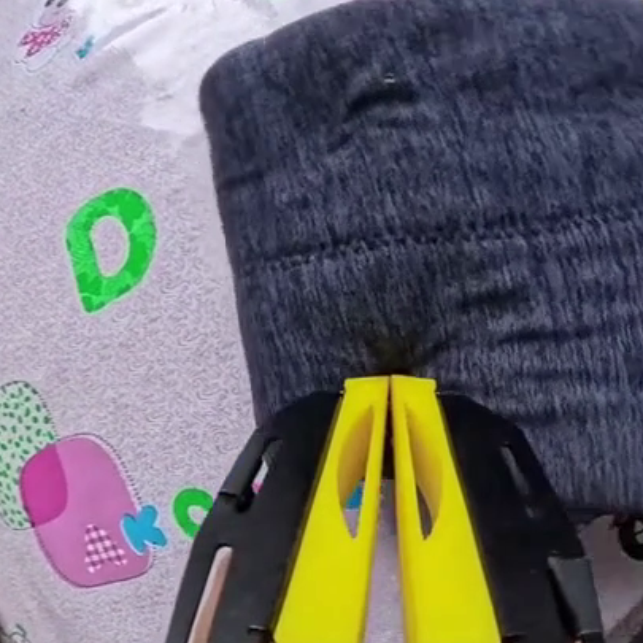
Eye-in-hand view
### Tell me how far into the scene the spot at (43, 558) sits, measured from the camera. Use metres. Format: JSON
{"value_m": 0.345}

### Distance between the spot at (150, 208) and the spot at (113, 427) please
Use metres. Format: JSON
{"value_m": 0.167}

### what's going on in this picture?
a black and yellow gripper is right up against a folded dark blue piece of fabric lying on a light sheet printed with colorful letters and shapes.

### Can you estimate how far the pink patterned bedsheet at (81, 94) is from the spot at (81, 580), in metres? Format: JSON
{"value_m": 0.432}

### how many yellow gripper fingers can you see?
two of them

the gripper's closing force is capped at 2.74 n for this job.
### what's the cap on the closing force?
it's capped at 2.74 n.

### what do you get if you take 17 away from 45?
you get 28.

### Quick one: depth of the spot at (18, 250), in metres? Format: JSON
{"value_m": 0.362}

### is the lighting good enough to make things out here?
yeah, it's bright enough to see everything, with a washed-out patch near the top left.

